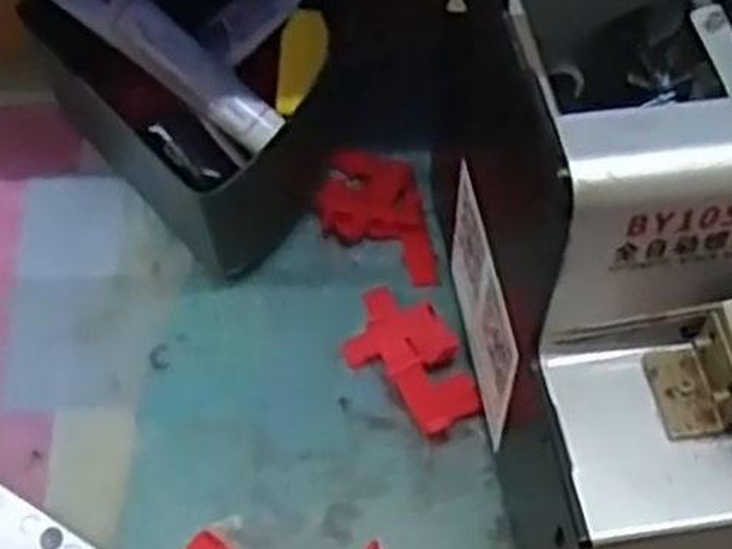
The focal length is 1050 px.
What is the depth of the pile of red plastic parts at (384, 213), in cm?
40.9
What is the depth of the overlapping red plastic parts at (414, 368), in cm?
36.7
